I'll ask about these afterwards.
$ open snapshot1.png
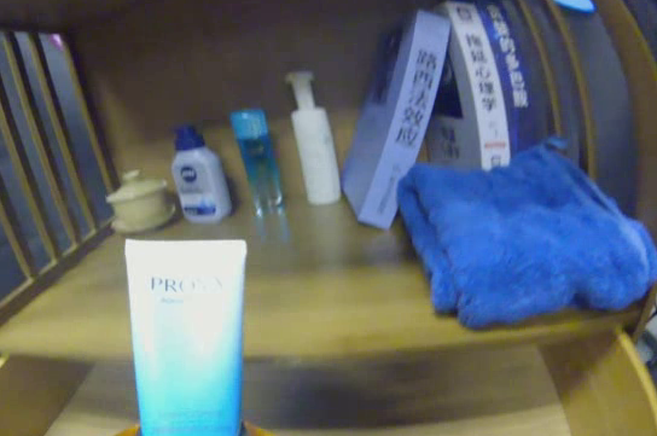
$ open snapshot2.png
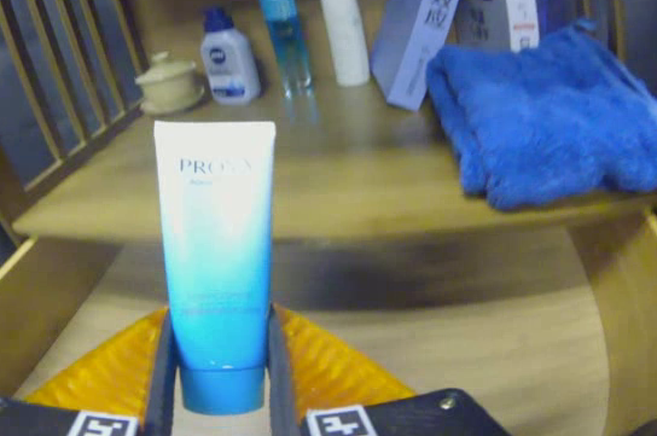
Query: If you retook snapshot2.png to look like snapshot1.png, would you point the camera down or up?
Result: Up.
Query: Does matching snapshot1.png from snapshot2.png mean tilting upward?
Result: Yes.
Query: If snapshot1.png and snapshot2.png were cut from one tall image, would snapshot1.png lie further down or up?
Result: Up.
